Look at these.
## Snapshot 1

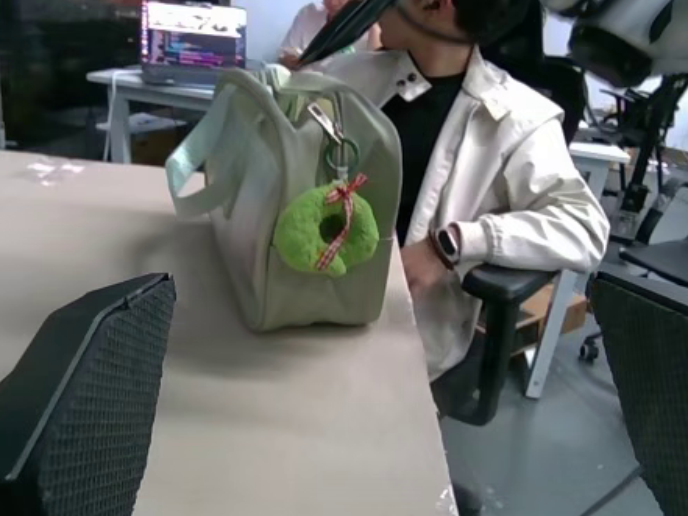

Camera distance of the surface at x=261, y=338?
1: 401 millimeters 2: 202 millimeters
1

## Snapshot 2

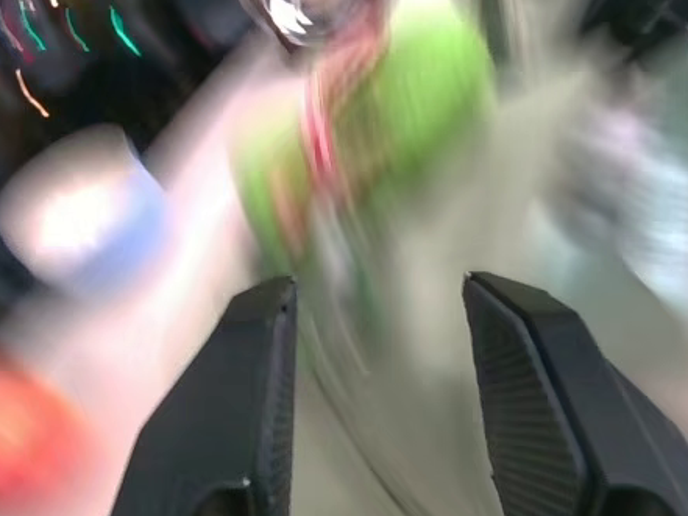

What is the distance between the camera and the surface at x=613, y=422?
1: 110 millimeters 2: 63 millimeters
2

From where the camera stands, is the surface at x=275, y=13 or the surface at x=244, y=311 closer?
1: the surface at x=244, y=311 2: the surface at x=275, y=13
1

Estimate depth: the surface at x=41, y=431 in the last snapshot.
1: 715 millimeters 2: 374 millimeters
2

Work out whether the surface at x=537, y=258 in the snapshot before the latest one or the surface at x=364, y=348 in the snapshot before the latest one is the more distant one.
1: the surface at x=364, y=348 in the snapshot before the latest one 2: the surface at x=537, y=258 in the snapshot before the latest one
2

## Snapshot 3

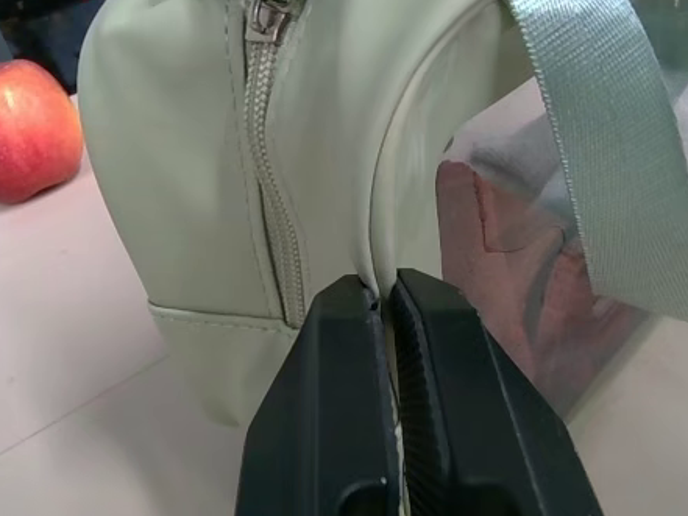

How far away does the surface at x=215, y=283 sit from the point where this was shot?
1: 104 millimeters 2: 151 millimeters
2

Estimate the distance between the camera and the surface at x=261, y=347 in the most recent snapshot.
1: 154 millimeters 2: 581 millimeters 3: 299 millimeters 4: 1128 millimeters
1

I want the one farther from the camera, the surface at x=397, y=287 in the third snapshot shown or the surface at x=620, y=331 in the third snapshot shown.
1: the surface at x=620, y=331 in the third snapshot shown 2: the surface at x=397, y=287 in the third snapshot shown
1

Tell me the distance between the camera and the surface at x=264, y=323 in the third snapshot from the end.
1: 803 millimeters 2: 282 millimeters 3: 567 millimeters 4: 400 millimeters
4

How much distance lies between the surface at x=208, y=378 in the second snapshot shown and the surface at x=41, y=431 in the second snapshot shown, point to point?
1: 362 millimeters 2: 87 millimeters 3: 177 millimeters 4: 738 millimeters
1

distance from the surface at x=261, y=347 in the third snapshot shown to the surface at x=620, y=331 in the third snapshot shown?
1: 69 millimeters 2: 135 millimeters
2

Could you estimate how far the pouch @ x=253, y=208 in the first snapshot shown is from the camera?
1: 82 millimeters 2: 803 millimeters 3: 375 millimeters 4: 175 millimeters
3

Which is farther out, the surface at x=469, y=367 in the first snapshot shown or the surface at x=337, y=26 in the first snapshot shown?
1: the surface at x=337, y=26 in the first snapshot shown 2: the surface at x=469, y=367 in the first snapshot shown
2

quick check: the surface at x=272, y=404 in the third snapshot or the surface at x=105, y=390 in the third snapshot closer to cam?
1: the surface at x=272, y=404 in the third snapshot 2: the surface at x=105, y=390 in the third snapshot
1

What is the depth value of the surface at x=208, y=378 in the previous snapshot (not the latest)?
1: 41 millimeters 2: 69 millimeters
2

